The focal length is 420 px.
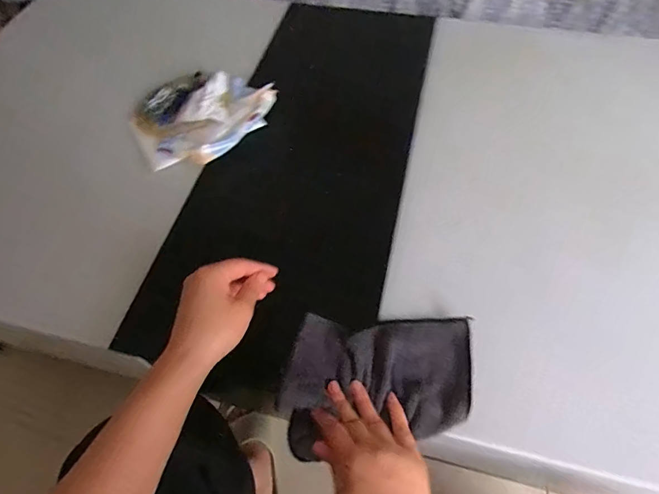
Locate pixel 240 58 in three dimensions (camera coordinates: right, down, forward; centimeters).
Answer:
(-27.4, -58.1, 129.7)

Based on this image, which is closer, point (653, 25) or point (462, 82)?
point (462, 82)

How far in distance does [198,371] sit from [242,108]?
1.302ft

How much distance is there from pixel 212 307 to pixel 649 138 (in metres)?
0.69

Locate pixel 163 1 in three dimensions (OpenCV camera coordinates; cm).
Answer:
(-43.7, -64.6, 110.5)

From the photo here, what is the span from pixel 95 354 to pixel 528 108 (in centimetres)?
72.4

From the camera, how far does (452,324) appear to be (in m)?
0.46

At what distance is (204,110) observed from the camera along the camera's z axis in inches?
22.62

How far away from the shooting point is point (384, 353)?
1.447 ft

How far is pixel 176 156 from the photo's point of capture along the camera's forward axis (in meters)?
0.58

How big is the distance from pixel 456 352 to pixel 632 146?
0.48 metres

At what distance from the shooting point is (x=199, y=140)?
586 mm

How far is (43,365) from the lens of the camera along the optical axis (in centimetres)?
44.8

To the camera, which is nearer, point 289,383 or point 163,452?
point 163,452

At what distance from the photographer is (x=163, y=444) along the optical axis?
12.99 inches

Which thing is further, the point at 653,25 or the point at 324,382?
the point at 653,25

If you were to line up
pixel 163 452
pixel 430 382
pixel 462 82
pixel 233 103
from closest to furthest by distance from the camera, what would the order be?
pixel 163 452
pixel 430 382
pixel 233 103
pixel 462 82

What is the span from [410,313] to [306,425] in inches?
6.75

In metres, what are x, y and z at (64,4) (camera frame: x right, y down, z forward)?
(-0.559, -0.510, 0.877)

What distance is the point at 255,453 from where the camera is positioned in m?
0.71

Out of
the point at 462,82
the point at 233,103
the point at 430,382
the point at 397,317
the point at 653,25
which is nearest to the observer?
the point at 430,382

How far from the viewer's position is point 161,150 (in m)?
0.58

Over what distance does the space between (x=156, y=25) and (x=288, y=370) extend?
1.07 meters
